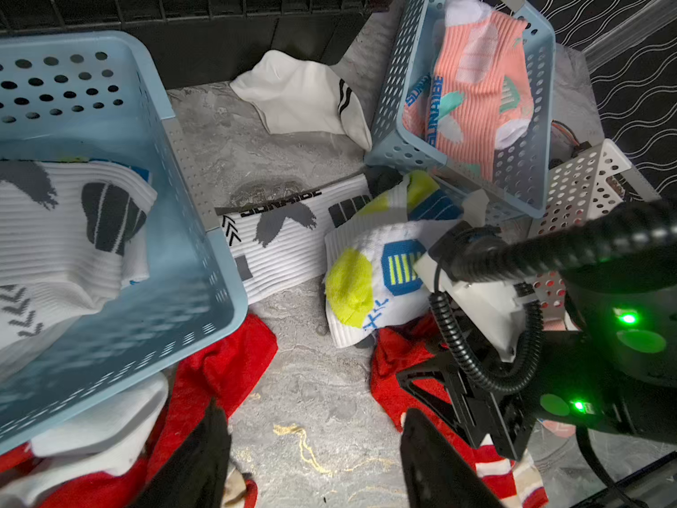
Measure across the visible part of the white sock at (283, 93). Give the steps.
Physical span ≈ 13.7 cm
Edge pixels: (230, 84), (361, 108)
Apparent span = √((361 − 230)² + (108 − 84)²) = 133 px
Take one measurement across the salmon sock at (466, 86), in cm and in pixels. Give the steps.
Physical span ≈ 8.6 cm
Edge pixels: (432, 80), (503, 93)
Apparent span = √((503 − 432)² + (93 − 80)²) = 72 px
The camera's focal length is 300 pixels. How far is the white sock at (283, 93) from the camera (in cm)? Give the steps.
Depth = focal length × physical span ÷ apparent span = 300 × 13.7 ÷ 133 = 30.9 cm
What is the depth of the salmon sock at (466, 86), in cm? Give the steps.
Depth = focal length × physical span ÷ apparent span = 300 × 8.6 ÷ 72 = 35.8 cm
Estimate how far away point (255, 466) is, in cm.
26.7
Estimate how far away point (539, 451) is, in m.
0.390
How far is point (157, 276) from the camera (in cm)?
26.1
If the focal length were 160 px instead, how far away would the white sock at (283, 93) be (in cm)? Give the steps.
Depth = focal length × physical span ÷ apparent span = 160 × 13.7 ÷ 133 = 16.5 cm
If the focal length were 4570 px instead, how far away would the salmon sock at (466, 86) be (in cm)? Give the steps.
Depth = focal length × physical span ÷ apparent span = 4570 × 8.6 ÷ 72 = 545.9 cm
